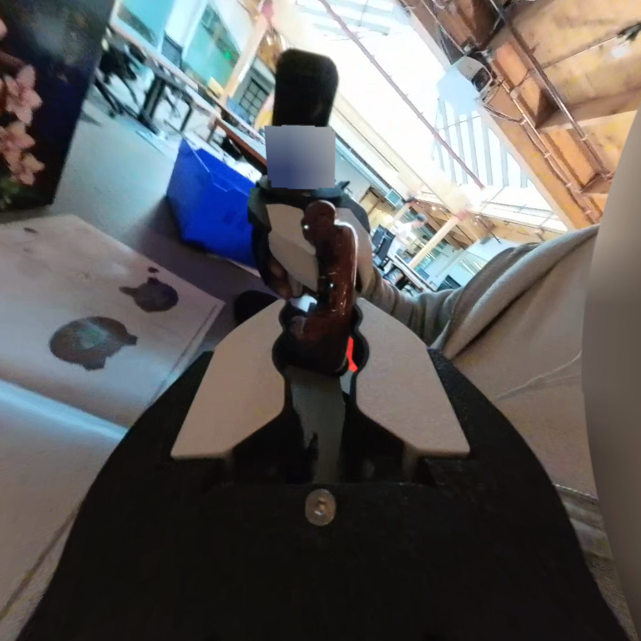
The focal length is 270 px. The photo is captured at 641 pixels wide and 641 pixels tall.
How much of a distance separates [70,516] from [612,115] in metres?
4.429

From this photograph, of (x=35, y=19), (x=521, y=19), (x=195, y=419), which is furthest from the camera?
(x=521, y=19)

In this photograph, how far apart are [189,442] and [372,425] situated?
0.149ft

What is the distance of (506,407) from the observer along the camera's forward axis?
206 millimetres

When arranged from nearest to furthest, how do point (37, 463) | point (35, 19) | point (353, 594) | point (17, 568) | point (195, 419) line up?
point (353, 594)
point (195, 419)
point (17, 568)
point (37, 463)
point (35, 19)

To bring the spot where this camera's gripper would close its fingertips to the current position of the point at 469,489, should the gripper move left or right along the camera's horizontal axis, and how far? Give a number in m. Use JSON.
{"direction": "right", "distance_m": 0.031}

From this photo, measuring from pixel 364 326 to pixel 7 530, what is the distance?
166 millimetres

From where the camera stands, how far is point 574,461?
0.534 feet

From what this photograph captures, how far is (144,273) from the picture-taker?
0.286 metres

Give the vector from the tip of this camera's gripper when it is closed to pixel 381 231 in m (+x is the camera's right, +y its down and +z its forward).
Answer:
(0.912, -1.330, 3.902)

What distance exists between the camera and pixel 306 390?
31.9 cm

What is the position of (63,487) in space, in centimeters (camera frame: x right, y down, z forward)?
(-12.2, 7.9, 12.8)

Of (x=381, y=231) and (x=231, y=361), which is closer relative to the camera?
(x=231, y=361)

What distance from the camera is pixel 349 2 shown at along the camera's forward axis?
4003 mm

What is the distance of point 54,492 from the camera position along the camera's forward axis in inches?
4.91

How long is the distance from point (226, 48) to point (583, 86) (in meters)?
5.578

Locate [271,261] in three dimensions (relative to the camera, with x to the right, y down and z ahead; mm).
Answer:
(-39, -47, 213)

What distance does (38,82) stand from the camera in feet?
0.625

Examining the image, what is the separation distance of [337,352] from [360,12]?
19.667 feet

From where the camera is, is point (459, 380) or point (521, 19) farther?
point (521, 19)

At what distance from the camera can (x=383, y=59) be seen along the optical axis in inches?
168.67

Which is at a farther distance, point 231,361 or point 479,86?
point 479,86

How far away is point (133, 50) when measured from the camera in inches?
87.15

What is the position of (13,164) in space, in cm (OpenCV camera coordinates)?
(-24.0, -12.2, 21.0)

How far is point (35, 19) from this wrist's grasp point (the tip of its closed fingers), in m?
0.254

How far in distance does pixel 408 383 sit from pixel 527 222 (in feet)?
20.128

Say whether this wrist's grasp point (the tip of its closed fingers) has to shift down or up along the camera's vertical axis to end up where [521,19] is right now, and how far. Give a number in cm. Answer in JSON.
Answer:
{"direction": "up", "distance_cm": 304.6}
